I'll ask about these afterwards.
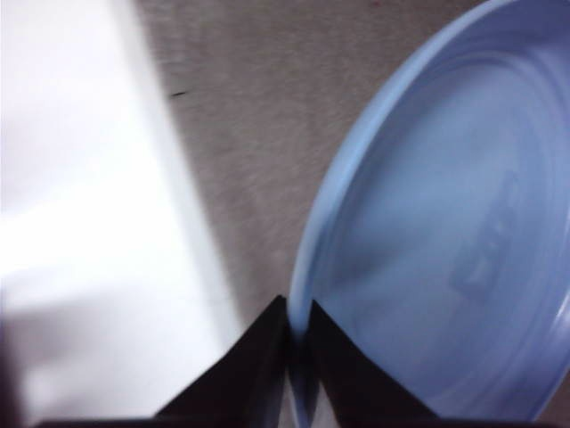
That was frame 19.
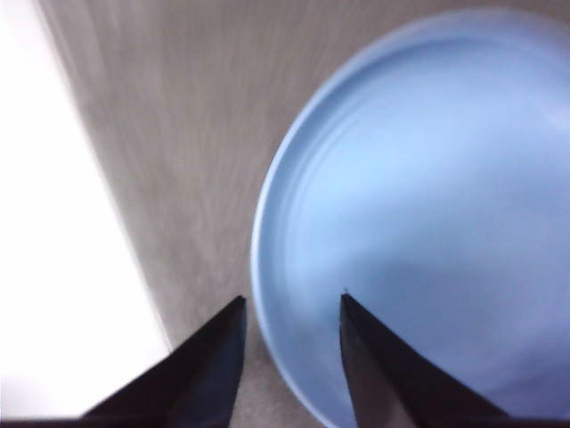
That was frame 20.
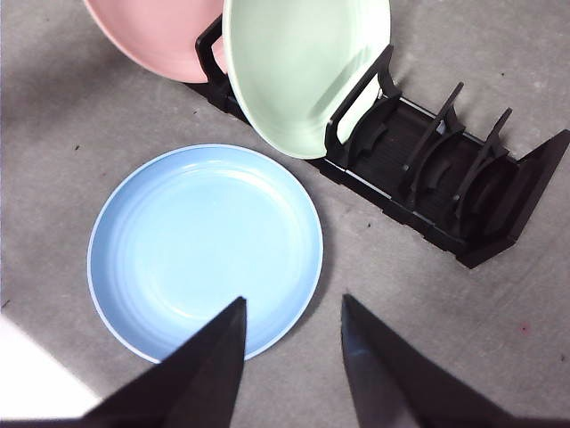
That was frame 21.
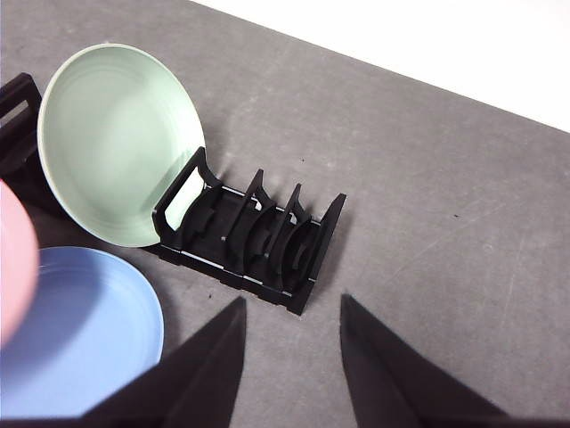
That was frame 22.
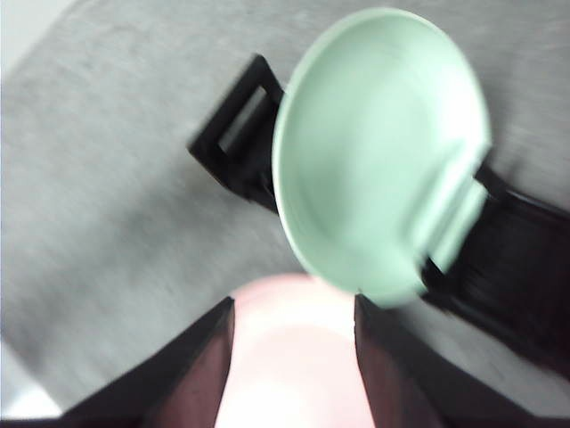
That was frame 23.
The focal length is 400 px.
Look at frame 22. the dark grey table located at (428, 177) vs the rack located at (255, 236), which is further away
The dark grey table.
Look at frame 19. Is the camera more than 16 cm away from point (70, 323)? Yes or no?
Yes.
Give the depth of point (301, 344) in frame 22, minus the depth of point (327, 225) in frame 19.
31.3 cm.
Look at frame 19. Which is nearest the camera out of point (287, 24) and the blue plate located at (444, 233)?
The blue plate located at (444, 233).
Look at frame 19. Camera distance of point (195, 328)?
23.7 cm.
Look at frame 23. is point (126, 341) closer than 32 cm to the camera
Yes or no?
No.
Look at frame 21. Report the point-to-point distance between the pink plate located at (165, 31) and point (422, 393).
41.3 cm.
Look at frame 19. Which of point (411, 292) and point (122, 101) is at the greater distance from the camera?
Point (122, 101).
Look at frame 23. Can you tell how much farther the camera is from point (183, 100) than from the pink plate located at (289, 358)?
17.2 cm.
